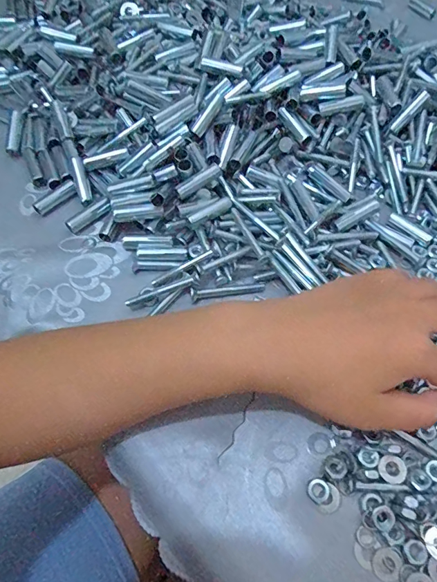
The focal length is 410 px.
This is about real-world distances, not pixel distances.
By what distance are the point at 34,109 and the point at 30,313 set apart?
0.207 meters

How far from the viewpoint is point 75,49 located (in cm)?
39.5

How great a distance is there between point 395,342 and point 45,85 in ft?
1.254

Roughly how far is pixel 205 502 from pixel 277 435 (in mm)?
59

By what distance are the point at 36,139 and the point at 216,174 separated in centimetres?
17.1

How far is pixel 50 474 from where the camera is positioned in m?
0.440

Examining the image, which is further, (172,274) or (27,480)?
(27,480)

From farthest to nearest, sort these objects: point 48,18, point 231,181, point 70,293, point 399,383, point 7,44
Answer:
point 48,18 > point 7,44 > point 231,181 > point 70,293 > point 399,383

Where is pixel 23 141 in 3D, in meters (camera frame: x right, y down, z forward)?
(-0.177, -0.135, 0.373)

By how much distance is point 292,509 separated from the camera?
9.64 inches

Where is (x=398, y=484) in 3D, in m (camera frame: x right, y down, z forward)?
(0.107, 0.115, 0.245)

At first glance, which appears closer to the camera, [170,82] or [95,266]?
[95,266]

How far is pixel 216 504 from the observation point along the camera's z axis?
9.67 inches

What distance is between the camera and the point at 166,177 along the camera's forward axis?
1.098ft

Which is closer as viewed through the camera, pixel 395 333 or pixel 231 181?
pixel 395 333

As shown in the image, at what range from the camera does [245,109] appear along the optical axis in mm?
362

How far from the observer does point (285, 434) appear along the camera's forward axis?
0.266 metres

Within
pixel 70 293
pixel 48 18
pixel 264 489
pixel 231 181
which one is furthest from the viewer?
pixel 48 18

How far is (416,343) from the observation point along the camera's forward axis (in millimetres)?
218

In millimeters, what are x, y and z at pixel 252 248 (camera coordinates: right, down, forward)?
(27, -33, 320)

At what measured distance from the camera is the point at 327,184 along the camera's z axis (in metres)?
0.357

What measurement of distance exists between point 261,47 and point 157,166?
154 millimetres

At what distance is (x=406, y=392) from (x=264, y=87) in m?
0.284
